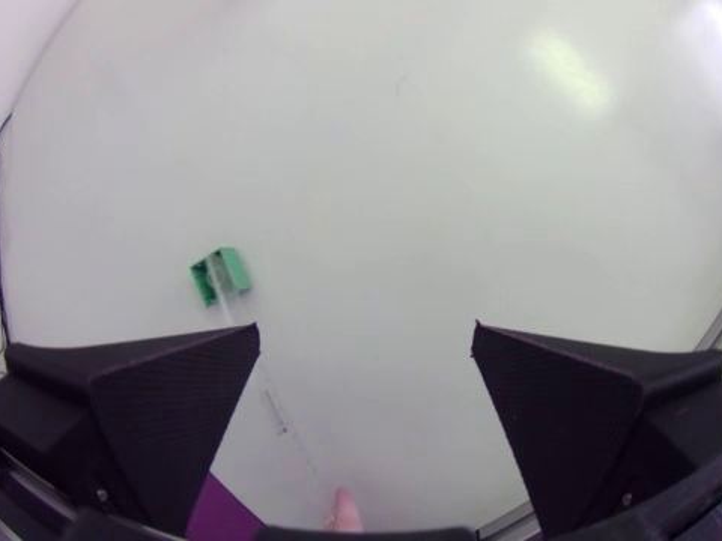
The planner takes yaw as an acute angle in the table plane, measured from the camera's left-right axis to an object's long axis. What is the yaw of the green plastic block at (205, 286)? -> ~70°.
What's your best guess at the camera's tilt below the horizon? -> ~79°.
